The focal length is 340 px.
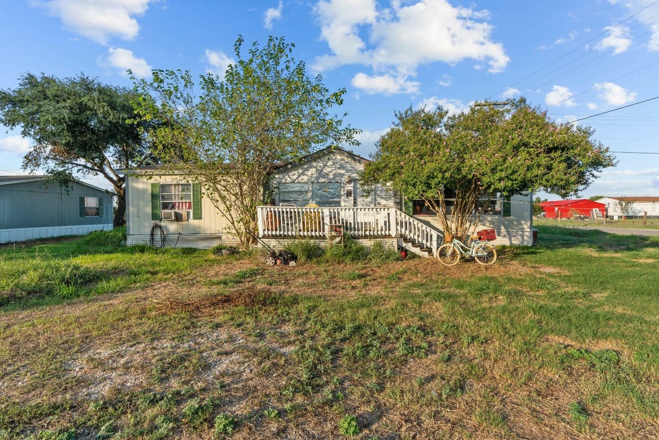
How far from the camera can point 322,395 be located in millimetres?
2646

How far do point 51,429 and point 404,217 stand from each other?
8.61m

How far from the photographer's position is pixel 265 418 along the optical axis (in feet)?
7.81

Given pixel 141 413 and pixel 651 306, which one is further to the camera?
pixel 651 306

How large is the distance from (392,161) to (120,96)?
13.7 meters

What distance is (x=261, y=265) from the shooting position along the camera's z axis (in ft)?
27.1

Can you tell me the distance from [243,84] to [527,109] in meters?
7.31

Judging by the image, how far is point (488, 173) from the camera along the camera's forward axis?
7.39m

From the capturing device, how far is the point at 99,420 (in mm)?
2348

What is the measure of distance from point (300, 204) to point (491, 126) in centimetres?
590

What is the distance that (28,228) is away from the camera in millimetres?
14918

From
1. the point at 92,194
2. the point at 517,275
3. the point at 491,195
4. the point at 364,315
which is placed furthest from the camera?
the point at 92,194

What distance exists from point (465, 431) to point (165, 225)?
35.3 feet

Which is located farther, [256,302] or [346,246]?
[346,246]

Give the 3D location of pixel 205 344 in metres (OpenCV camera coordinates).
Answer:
(-1.30, 1.31, 3.56)

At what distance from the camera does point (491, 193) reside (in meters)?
9.31

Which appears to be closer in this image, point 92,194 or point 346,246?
point 346,246

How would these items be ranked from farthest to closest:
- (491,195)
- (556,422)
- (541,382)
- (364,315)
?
(491,195) > (364,315) > (541,382) > (556,422)

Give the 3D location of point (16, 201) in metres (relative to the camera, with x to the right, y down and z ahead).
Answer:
(-13.39, -0.78, 14.44)

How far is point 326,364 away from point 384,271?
459cm

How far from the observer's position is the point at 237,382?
2.85 meters

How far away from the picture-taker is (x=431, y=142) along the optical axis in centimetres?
818

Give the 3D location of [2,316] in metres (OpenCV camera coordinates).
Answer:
(-4.40, 1.30, 4.55)
